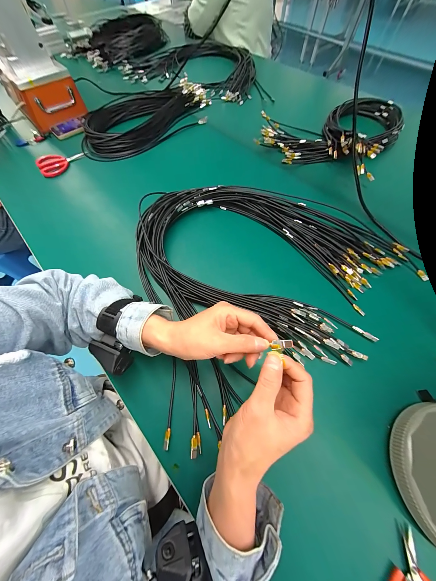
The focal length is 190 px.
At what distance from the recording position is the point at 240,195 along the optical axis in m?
0.44

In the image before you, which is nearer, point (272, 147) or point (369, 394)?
point (369, 394)

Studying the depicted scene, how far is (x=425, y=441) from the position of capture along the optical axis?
228mm

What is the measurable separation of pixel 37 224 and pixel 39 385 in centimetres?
76.0

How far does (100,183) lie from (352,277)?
2.512 feet

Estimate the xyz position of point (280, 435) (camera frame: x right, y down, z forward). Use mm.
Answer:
(55, 126, 166)

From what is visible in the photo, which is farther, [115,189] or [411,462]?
[115,189]

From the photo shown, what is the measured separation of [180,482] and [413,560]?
10.93 inches

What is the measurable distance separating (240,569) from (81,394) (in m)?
0.23

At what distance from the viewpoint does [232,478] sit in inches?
6.59

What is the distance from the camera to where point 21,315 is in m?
0.21

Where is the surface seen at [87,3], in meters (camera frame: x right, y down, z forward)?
(-0.938, -2.069, 1.378)

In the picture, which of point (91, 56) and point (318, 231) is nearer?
point (318, 231)

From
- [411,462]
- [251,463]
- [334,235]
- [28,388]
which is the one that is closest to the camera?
[251,463]

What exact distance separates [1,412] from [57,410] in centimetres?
4.9

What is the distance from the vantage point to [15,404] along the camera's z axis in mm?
178

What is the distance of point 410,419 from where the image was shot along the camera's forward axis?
25.8 centimetres

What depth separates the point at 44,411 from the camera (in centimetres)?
19.7

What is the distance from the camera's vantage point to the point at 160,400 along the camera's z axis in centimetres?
30.4

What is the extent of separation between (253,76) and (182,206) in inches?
32.63

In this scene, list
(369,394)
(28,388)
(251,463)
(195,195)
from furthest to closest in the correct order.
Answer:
(195,195) > (369,394) > (28,388) > (251,463)

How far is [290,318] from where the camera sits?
319 millimetres

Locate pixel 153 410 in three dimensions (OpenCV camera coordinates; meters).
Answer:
(-0.100, 0.187, 0.297)
